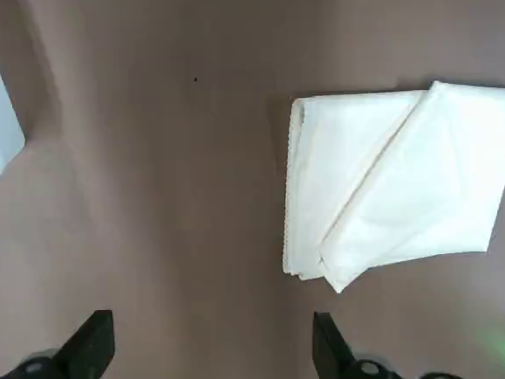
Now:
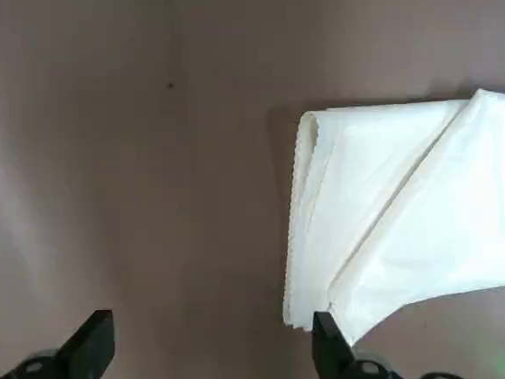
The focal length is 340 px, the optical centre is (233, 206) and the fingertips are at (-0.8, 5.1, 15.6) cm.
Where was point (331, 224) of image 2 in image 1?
[320, 190]
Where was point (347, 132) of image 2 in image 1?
[328, 115]
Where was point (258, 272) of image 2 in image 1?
[262, 227]
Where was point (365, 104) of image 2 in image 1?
[344, 93]
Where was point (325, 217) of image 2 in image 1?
[315, 184]
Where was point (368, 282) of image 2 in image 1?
[351, 237]
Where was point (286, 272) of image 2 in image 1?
[285, 229]
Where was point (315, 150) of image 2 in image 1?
[302, 129]
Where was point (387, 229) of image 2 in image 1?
[366, 195]
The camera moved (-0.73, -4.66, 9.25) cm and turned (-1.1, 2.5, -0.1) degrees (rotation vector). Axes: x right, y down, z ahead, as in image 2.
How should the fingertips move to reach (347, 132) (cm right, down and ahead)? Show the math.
In image 1: (328, 115)
Lens distortion: small
Corrected for the turn = (328, 115) rotated by (1.1, -2.5, 0.1) degrees = (313, 109)
Disparity in x = 313 - 347 = -34 px
Pixels from centre = 313 - 233 = 80 px
Depth = (focal length × move right - pixels from centre × move ahead) / disparity = (340 × (-0.73) - 80 × 9.25) / (-34) = (-248.2 - 740) / (-34) = -988.2 / (-34) = 29.1 cm
Right of the camera = (x - centre x) × depth / focal length = (347 - 233) × 29.1 / 340 = 9.8 cm
Down from the camera = (y - centre y) × depth / focal length = (132 - 206) × 29.1 / 340 = -6.3 cm
Offset = (right, down, depth) - fingertips = (9.8, -6.3, 29.1) - (-0.8, 5.1, 15.6) = (10.6, -11.4, 13.5) cm
Would closing now pinch that exact spot? no
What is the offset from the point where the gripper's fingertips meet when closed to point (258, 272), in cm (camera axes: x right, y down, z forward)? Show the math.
In image 1: (262, 227)
Lens distortion: small
Corrected for the turn = (262, 227) rotated by (1.1, -2.5, 0.1) degrees = (247, 220)
Disparity in y = 220 - 272 = -52 px
Pixels from centre = 220 - 206 = 14 px
Depth = (focal length × move down - pixels from centre × move ahead) / disparity = (340 × (-4.66) - 14 × 9.25) / (-52) = (-1584.4 - 129.5) / (-52) = -1713.9 / (-52) = 33.0 cm
Right of the camera = (x - centre x) × depth / focal length = (258 - 233) × 33.0 / 340 = 2.4 cm
Down from the camera = (y - centre y) × depth / focal length = (272 - 206) × 33.0 / 340 = 6.4 cm
Offset = (right, down, depth) - fingertips = (2.4, 6.4, 33.0) - (-0.8, 5.1, 15.6) = (3.2, 1.3, 17.4) cm
Would closing now pinch that exact spot? no
